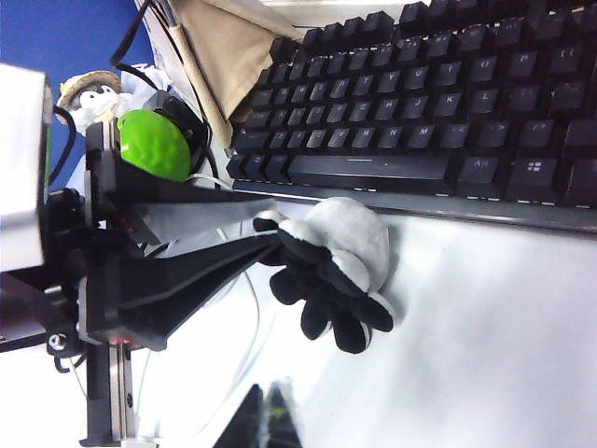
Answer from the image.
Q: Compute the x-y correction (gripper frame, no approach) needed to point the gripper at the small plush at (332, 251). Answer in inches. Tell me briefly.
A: You'd move 0.8 inches to the right and 1.6 inches down.
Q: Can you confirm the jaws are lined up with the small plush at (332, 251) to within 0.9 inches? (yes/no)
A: No
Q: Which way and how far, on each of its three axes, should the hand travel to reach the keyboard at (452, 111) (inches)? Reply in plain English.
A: Estimate: 3.3 inches to the right, 0.6 inches up and 6.3 inches forward.
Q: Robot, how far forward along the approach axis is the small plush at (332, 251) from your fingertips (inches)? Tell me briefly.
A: Estimated 4.4 inches.
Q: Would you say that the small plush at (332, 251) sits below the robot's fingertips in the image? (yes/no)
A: No.
